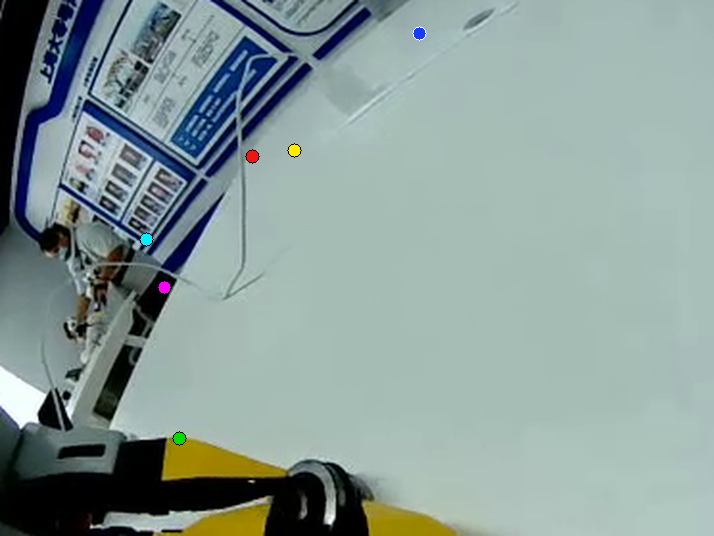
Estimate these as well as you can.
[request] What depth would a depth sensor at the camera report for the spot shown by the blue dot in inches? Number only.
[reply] 19.7
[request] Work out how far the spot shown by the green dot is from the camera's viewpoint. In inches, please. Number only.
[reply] 5.3
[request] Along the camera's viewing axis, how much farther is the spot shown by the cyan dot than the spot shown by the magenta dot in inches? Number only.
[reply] 43.5
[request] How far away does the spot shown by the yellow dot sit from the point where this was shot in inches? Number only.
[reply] 23.5
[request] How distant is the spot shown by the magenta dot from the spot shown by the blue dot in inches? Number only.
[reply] 88.3
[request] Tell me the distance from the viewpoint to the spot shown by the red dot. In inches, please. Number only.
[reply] 39.1
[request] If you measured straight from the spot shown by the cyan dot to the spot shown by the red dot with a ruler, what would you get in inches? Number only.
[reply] 115.3
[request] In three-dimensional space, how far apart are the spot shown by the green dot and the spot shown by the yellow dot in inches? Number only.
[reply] 20.6
